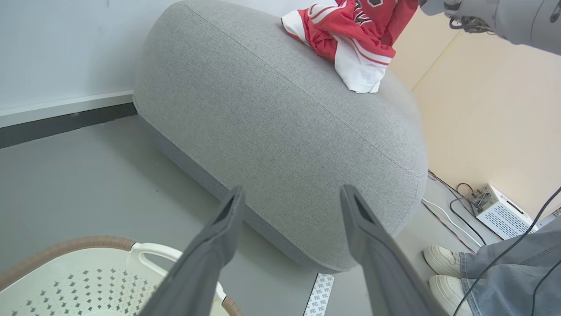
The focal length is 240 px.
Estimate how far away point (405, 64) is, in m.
1.23
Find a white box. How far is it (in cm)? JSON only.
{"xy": [501, 212], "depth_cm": 119.2}
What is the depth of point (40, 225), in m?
0.33
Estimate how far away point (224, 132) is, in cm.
38.7
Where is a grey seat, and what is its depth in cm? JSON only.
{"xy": [279, 122], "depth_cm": 35.2}
